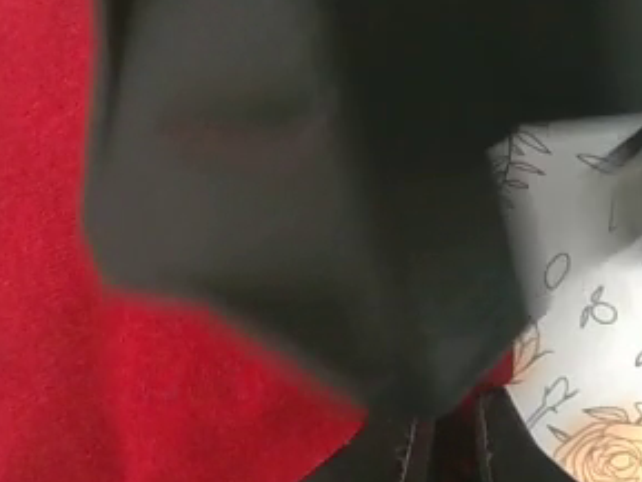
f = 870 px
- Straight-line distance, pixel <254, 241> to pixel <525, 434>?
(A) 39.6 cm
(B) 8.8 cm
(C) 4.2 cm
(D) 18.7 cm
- (C)
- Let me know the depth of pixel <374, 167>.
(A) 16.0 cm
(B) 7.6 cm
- (B)
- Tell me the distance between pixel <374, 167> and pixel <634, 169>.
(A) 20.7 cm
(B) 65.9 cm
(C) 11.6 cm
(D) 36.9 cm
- (C)
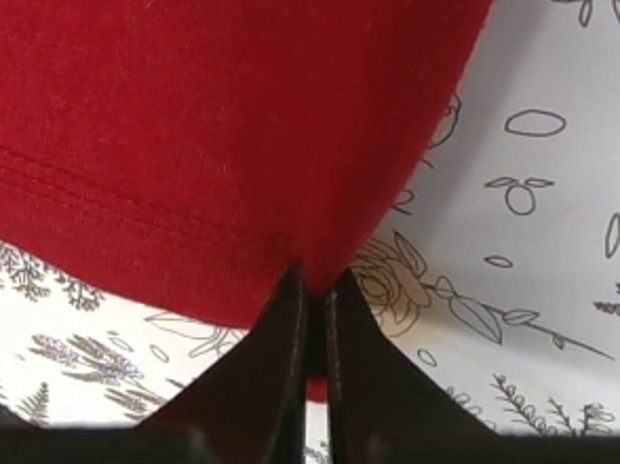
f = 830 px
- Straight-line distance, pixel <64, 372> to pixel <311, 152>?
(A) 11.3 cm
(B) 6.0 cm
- (A)
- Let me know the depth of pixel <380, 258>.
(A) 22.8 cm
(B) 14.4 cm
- (B)
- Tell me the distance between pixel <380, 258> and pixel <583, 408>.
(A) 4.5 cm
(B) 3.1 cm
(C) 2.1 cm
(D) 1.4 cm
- (A)
